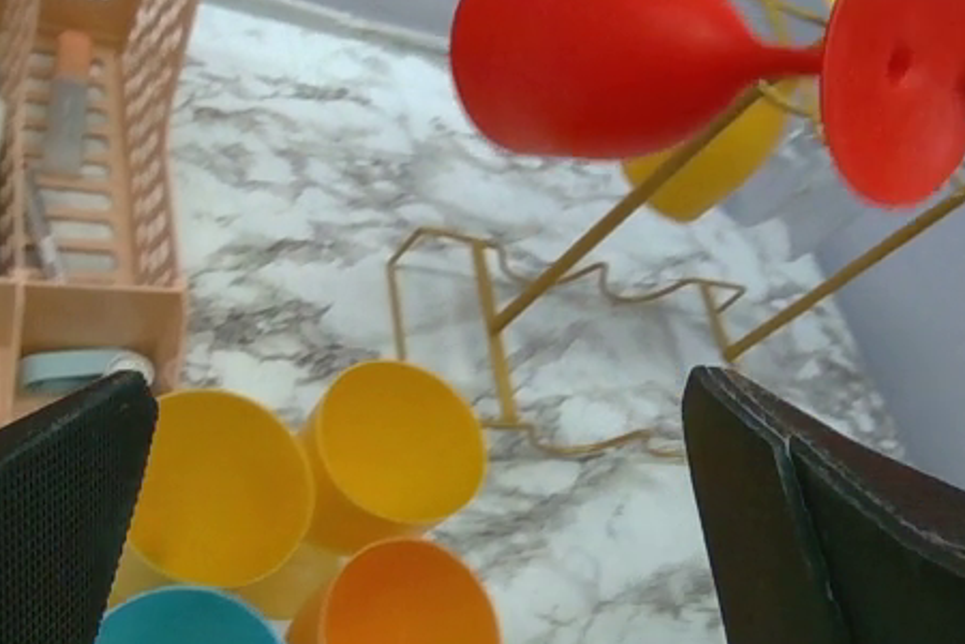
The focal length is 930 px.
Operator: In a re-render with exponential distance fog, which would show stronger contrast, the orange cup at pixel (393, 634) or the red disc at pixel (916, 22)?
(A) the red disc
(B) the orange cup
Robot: A
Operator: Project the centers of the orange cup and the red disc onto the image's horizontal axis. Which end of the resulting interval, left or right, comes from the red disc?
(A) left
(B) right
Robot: B
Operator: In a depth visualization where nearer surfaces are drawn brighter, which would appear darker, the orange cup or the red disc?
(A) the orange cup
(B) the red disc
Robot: A
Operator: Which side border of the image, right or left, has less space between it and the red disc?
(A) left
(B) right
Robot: B
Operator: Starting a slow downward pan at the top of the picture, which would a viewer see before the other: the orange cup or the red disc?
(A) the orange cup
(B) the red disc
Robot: B
